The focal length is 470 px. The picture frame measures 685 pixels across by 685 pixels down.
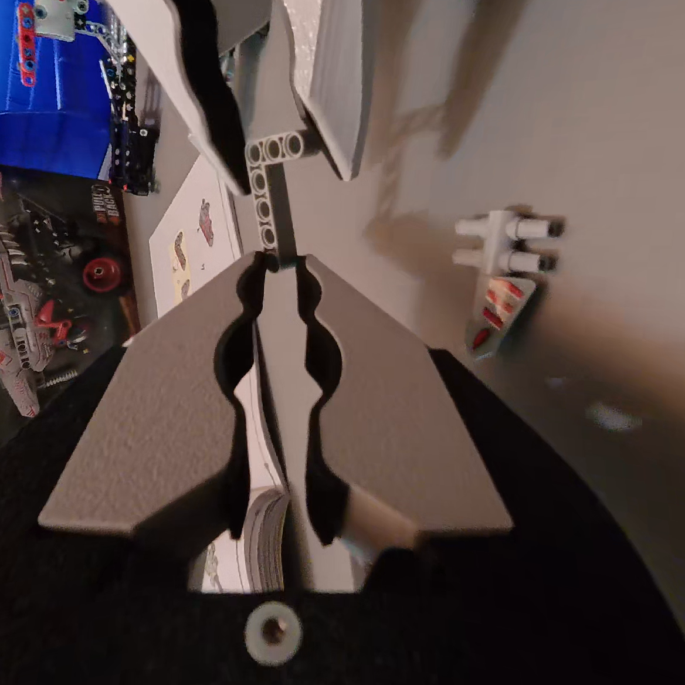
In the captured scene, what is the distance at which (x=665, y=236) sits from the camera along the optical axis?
104 millimetres

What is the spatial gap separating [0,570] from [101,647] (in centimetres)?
2.0

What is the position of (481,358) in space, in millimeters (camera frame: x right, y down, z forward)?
(36, 3, 135)

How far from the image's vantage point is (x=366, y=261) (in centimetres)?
16.7

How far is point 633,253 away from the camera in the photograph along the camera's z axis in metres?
0.11

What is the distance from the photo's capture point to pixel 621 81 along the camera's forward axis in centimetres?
10.7

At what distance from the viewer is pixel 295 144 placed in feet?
0.40

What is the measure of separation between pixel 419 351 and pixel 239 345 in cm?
3.9

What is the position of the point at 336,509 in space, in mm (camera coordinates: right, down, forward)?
(-2, 25, 75)

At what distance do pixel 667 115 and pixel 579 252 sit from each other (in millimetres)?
30

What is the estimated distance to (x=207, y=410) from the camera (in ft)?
0.26

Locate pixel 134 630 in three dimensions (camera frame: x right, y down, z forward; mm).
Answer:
(-23, 30, 50)

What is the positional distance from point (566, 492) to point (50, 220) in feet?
1.32

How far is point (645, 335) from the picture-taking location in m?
0.11

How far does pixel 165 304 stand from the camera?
1.036 feet

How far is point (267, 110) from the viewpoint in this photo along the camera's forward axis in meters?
0.21

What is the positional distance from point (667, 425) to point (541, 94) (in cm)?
8.0
